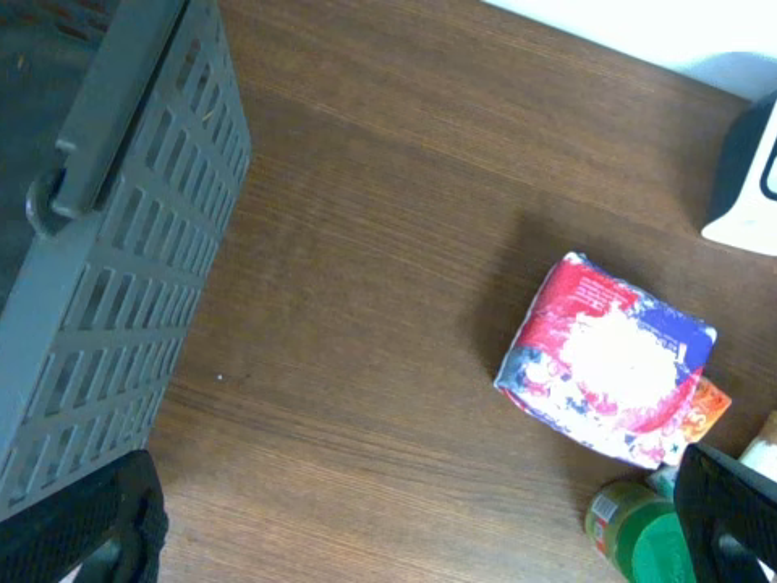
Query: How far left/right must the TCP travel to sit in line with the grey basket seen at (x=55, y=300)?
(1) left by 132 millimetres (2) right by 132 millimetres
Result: 1
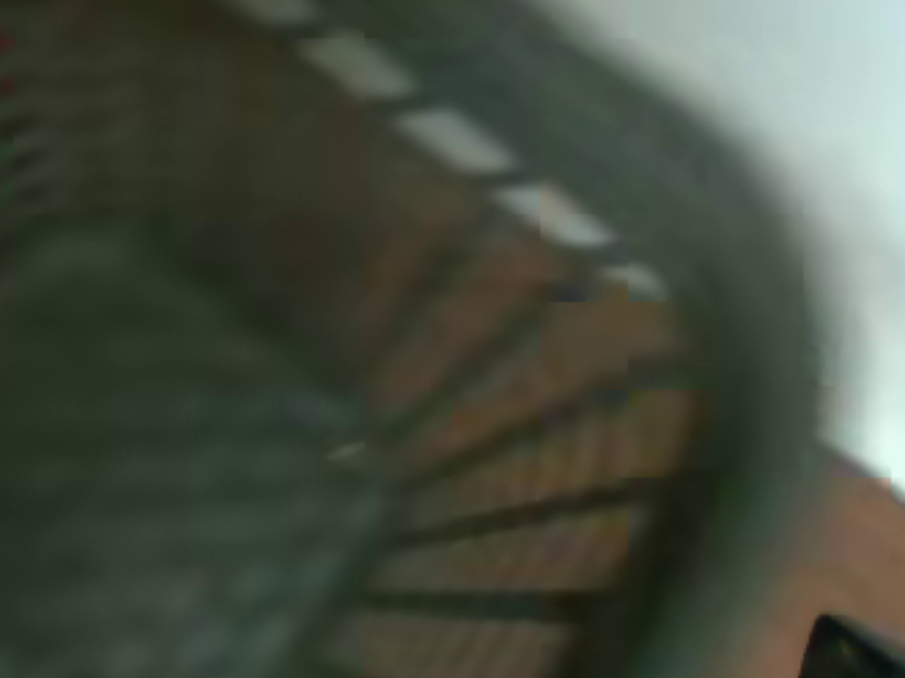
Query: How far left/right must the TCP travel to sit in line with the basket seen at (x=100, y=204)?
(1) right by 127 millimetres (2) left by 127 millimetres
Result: 2
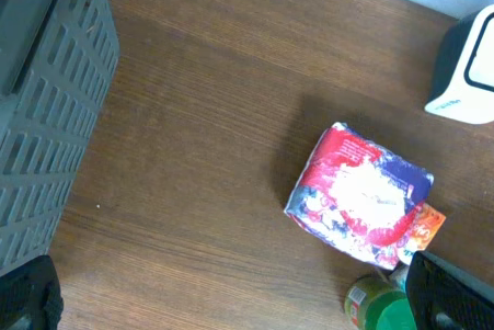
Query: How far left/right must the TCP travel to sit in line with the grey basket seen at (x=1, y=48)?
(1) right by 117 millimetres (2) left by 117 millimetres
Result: 2
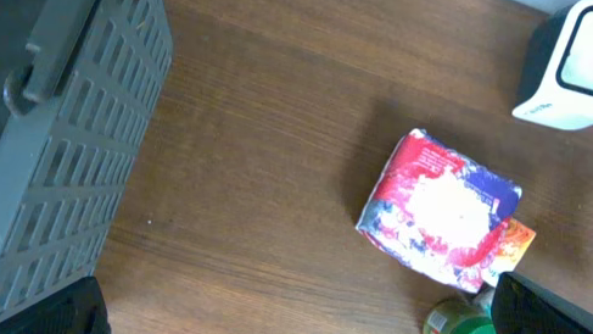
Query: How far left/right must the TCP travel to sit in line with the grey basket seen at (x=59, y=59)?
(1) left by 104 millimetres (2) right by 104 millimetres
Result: 1
